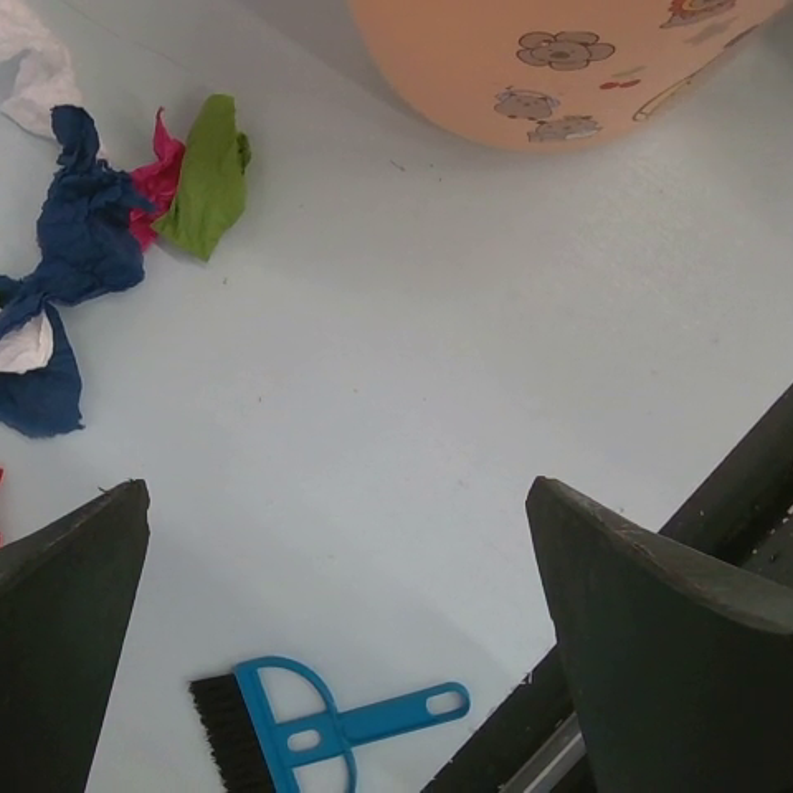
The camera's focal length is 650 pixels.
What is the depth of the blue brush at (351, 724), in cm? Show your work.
Physical size ≈ 13.8 cm
Opposite edges: (204, 724), (438, 724)
Apparent size = 438 - 204 = 234 px
Depth = focal length · physical size / apparent size = 650 · 13.8 / 234 = 38.3 cm
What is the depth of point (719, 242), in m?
0.336
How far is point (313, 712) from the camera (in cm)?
37.5
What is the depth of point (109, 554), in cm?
12.7
